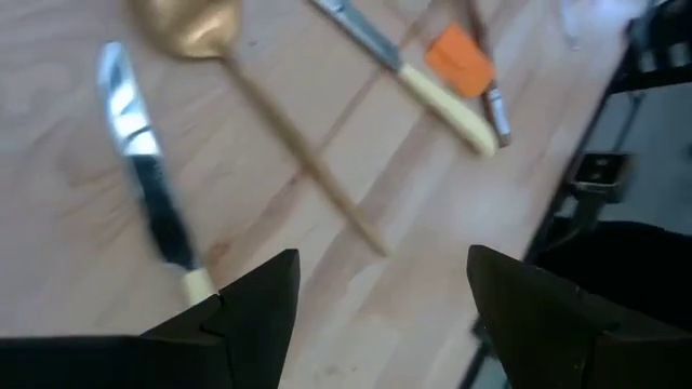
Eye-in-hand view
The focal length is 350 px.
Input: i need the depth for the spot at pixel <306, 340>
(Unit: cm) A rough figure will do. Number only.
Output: 21
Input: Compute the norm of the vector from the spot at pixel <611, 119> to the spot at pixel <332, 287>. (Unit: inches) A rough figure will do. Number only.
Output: 16
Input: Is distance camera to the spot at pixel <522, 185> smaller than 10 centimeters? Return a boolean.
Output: false
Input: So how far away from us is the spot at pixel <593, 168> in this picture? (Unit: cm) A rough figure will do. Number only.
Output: 35
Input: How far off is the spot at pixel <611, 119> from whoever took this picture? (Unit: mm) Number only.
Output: 408
